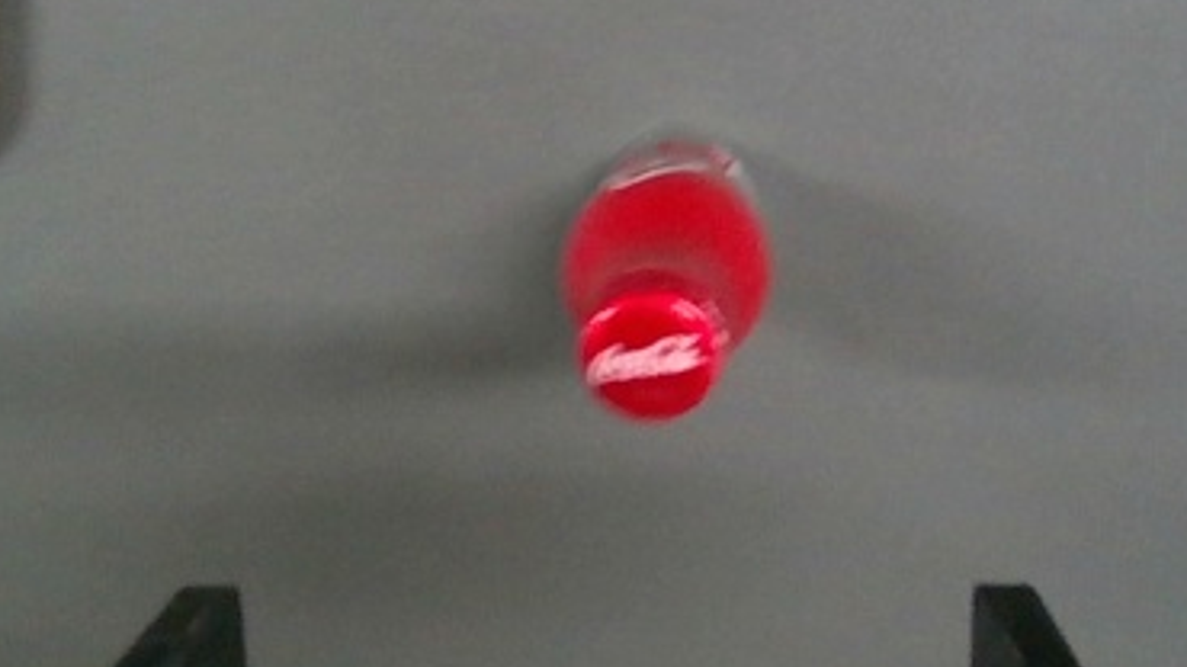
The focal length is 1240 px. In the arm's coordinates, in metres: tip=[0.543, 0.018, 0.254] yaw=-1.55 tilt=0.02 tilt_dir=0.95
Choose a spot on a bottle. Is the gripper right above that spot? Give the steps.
Bottle: pixel (668, 254)
Where the gripper would land: (637, 382)
Gap right in the picture: about 0.006 m
Gap up in the picture: about 0.022 m
Picture right, in the arm's axes = (cos(yaw), sin(yaw)) = (cos(-1.55), sin(-1.55)) = (0.021, -1.000)
Picture up, in the arm's axes = (-sin(yaw), cos(yaw)) = (1.000, 0.021)
Move = gap right * picture right + gap up * picture up = 0.006 * (0.021, -1.000) + 0.022 * (1.000, 0.021) = (0.022, -0.006) m
Goal = tip + move = (0.543, 0.018) + (0.022, -0.006) = (0.565, 0.012) m
Length of the move = sqrt(0.022^2 + (-0.006)^2) = 0.023 m
Lined up (within 0.02 m)? 0.023 >= 0.02, so no
